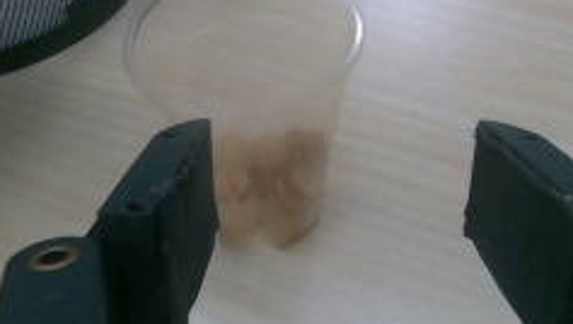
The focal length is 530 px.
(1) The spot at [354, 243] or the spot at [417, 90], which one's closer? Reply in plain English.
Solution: The spot at [354, 243], I think.
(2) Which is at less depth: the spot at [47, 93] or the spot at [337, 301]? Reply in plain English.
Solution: the spot at [337, 301]
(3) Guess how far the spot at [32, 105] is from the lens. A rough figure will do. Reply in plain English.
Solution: I'd estimate 26 centimetres.
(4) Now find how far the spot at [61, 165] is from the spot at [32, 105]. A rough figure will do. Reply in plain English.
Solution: I get 4 centimetres.
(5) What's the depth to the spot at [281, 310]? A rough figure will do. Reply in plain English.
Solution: Around 20 centimetres.
